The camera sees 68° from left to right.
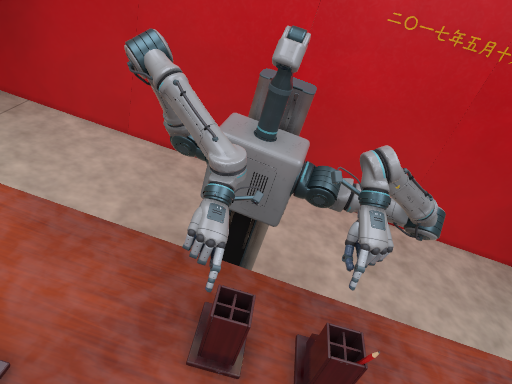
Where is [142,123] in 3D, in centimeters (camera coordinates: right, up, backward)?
(-76.9, 46.4, -255.8)

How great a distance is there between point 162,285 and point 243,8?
174.6 centimetres

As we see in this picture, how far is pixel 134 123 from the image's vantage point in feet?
8.433

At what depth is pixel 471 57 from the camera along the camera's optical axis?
196.7 cm

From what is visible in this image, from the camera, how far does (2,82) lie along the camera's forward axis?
8.526 ft

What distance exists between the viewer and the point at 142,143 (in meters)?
2.586

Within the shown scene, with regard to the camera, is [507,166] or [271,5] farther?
[507,166]

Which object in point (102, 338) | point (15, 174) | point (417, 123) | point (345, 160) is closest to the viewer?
point (102, 338)

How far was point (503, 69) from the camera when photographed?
1.968 metres

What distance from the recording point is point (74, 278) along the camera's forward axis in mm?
741

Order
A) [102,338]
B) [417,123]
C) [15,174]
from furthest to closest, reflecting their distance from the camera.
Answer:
[417,123]
[15,174]
[102,338]

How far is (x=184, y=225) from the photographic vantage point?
2055 mm

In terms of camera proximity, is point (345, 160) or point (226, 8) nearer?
point (226, 8)

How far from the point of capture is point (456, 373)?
80.6cm

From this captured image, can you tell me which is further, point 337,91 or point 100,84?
point 100,84

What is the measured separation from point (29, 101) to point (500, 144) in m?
3.038

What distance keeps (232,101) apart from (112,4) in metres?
0.873

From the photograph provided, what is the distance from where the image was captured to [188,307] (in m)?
0.758

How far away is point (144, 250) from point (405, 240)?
2085mm

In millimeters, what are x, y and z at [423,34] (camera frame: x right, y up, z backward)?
(867, 815, -1953)

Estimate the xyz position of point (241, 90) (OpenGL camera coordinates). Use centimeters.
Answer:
(-8.8, 61.9, -230.1)

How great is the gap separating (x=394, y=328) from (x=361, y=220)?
11.43 inches

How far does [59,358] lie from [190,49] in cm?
195.9
